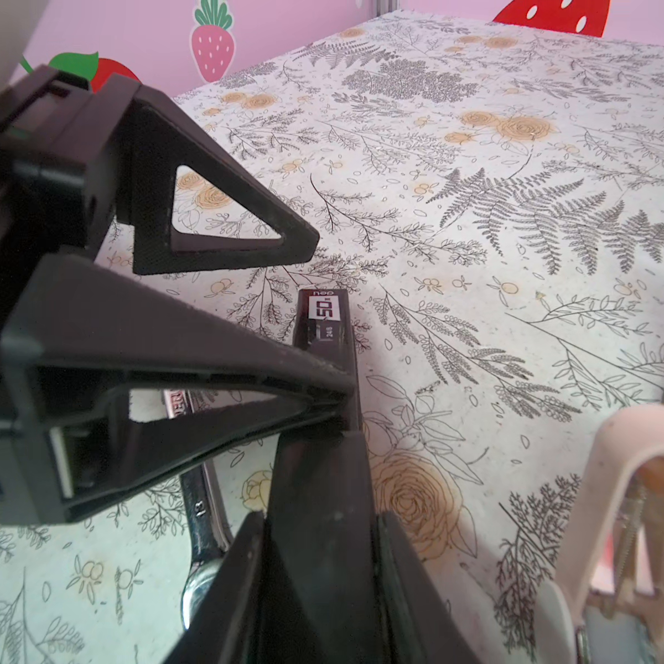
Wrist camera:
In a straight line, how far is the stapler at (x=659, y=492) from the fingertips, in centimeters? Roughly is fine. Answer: Distance is 8 cm.
